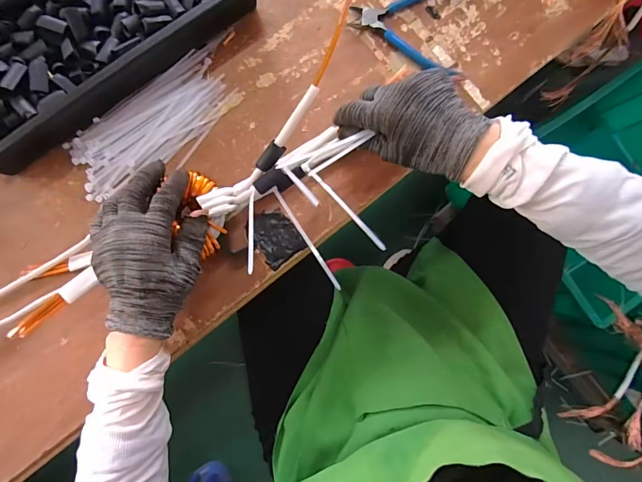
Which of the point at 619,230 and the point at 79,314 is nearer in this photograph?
the point at 619,230

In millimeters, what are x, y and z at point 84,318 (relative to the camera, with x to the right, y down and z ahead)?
(-254, 83, 378)

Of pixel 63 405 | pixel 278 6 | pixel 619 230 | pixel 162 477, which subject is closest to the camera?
pixel 619 230

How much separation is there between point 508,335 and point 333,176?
342 mm

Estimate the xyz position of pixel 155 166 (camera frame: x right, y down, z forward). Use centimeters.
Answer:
(-16.1, -7.3, 33.9)

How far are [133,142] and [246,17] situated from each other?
0.649 ft

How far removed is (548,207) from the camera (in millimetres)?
304

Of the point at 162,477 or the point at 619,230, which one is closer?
the point at 619,230

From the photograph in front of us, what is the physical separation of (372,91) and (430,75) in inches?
2.03

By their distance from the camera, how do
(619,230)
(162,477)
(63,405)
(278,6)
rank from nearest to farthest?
(619,230) → (162,477) → (63,405) → (278,6)

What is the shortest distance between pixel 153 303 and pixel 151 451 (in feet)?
0.447

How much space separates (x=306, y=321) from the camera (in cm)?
49.6

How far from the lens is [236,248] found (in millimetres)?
394

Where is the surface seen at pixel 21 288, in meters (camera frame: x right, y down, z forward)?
(-0.318, 0.050, 0.368)

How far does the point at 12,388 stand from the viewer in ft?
1.187

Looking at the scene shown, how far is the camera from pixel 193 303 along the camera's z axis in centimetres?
38.8

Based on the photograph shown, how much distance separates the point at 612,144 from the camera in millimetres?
1055

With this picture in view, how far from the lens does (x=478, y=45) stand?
431 mm

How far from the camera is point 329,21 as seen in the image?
1.377ft

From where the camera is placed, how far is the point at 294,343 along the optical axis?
1.628 feet

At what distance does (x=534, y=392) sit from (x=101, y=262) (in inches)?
21.24

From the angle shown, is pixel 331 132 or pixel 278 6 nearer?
pixel 331 132

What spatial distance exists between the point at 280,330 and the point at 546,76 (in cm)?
123.4
